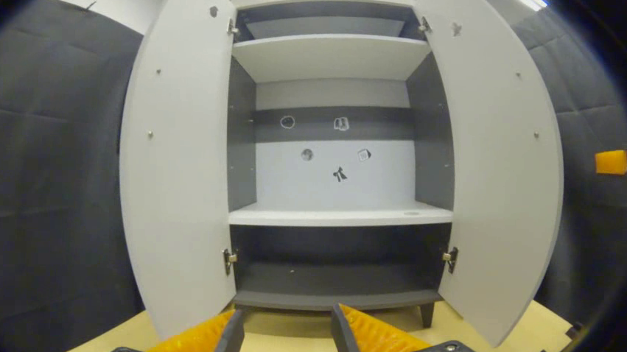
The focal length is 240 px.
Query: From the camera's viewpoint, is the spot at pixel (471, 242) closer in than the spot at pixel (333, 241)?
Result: Yes.
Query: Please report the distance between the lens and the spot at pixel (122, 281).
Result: 66.9cm.
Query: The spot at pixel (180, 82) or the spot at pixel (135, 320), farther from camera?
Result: The spot at pixel (135, 320).
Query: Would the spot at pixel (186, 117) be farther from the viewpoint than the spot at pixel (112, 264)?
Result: No.
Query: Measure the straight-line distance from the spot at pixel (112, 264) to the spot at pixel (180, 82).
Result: 93.4cm.
